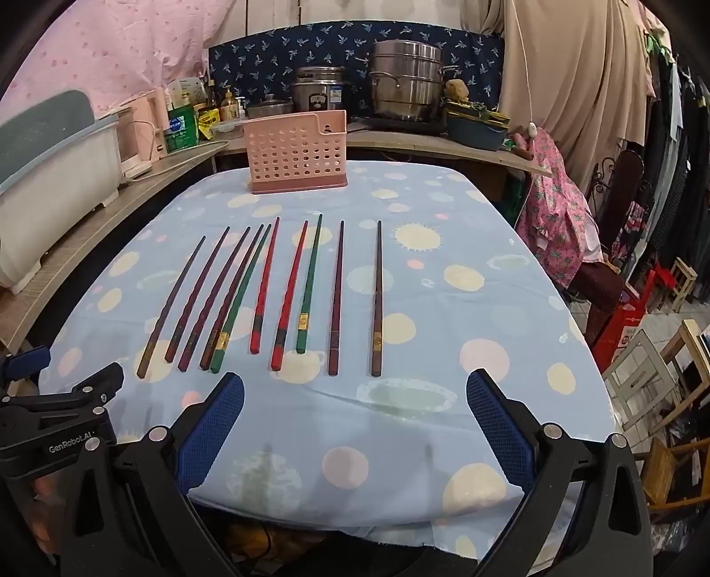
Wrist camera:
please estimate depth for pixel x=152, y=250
Approximately 13.7 in.

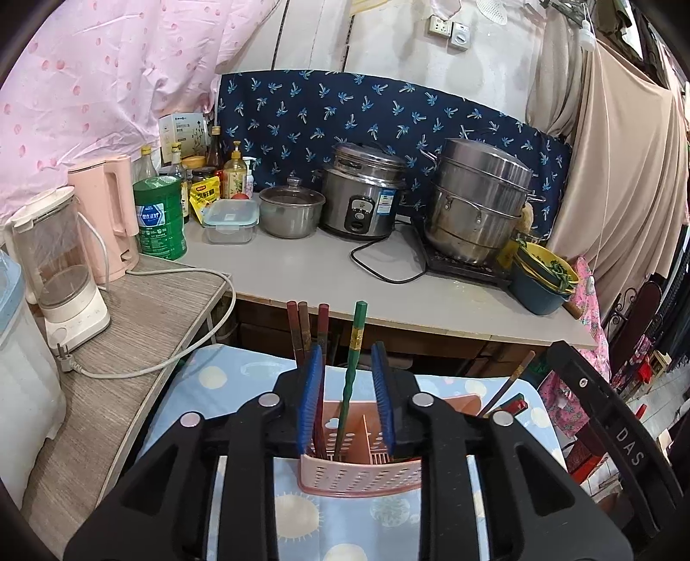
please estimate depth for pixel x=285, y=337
Approximately 26.7 in.

